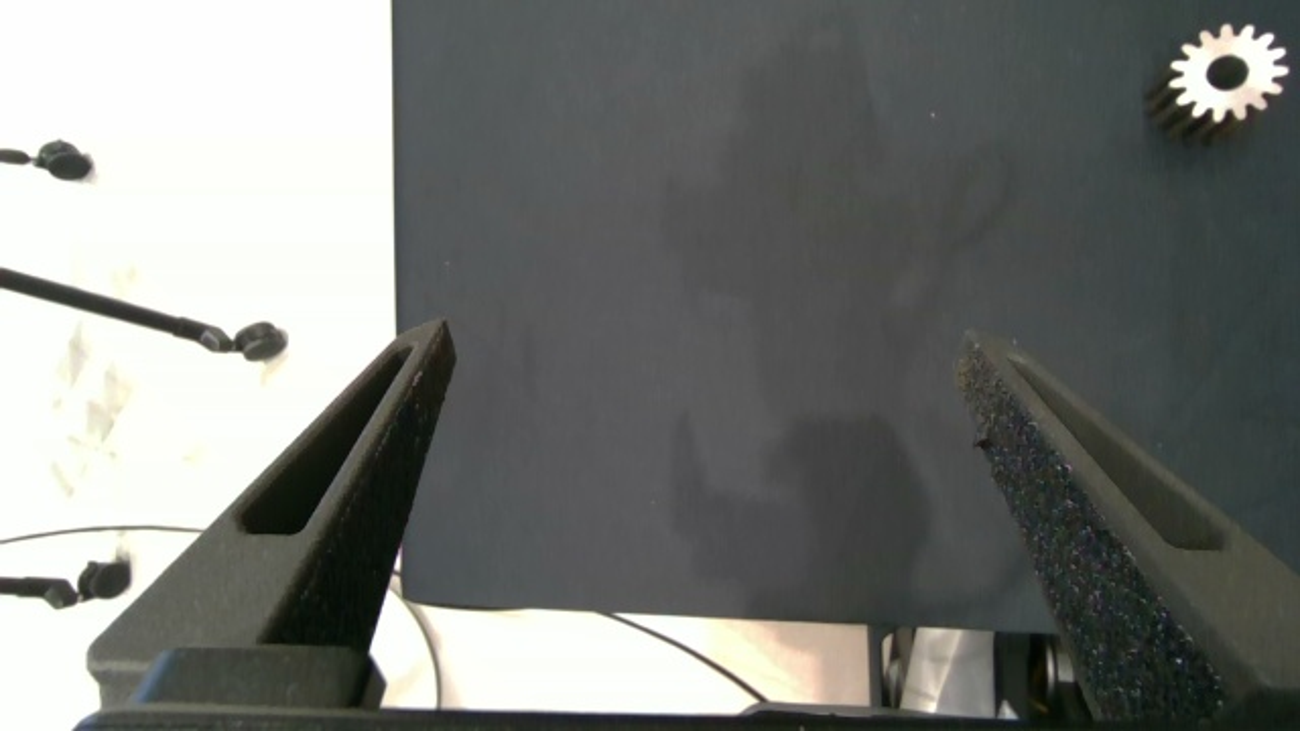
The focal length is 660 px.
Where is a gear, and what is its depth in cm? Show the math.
Pixel: (1221, 82)
Opposite edges: (1188, 45), (1246, 119)
Span in the image = sqrt((1246 - 1188)^2 + (119 - 45)^2) = 94 px
Physical span ≈ 3.9 cm
Distance = focal length * physical span / span in the image = 660 * 3.9 / 94 = 27.4 cm
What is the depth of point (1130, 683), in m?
0.080
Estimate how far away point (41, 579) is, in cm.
138.7
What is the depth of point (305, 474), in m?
0.088
